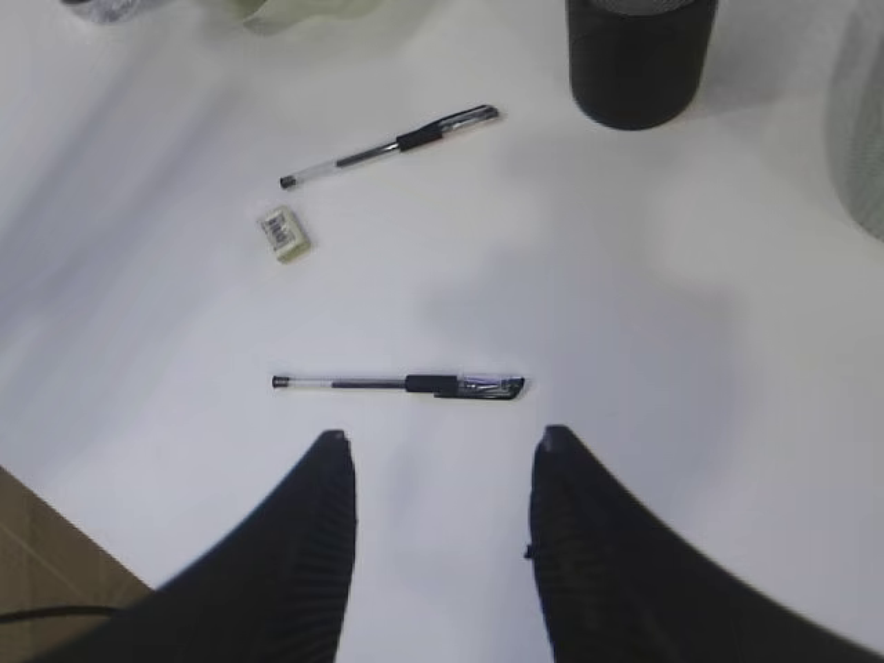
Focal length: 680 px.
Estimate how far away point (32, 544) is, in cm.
119.3
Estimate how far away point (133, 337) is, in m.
0.447
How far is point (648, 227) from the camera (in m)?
0.399
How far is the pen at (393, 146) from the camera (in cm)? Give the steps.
True size ≈ 15.0 cm
Edges: (283, 187), (497, 108)
Size in the image = √((497 − 283)² + (187 − 108)²) = 228 px
Depth = focal length × true size / size in the image = 680 × 15.0 / 228 = 44.7 cm
